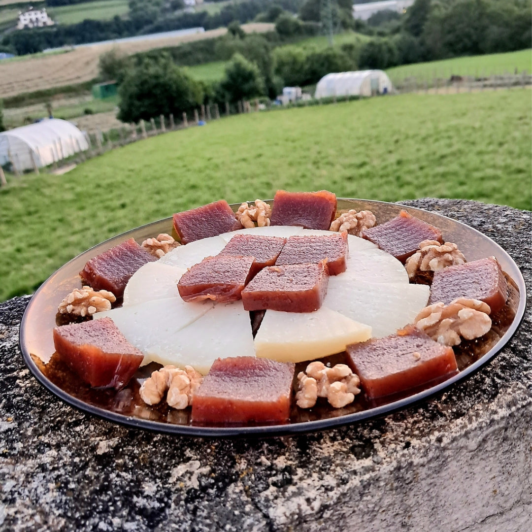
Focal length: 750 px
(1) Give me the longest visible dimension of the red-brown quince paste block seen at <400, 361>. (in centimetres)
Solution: around 5.0 centimeters
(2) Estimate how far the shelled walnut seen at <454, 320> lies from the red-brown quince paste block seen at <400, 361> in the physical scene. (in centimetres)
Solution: around 4.6 centimeters
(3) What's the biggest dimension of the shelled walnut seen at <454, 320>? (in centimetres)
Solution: around 4.0 centimeters
